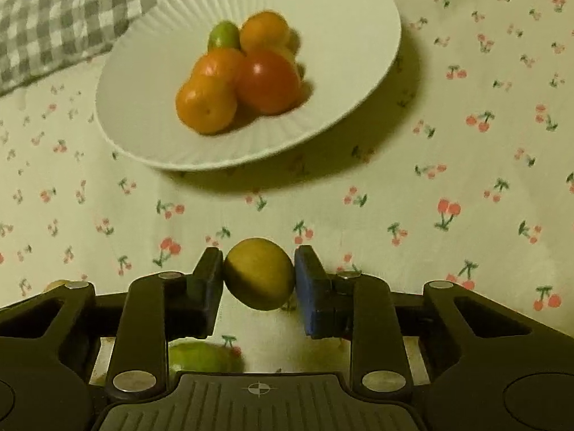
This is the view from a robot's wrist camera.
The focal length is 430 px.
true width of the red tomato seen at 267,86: 37 mm.
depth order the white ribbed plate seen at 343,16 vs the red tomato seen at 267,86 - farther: The white ribbed plate.
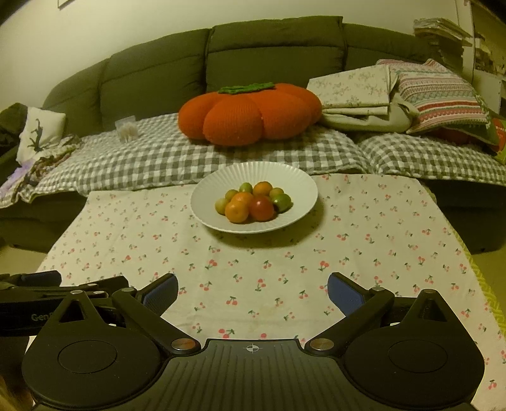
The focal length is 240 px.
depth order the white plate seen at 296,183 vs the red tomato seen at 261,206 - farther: The white plate.
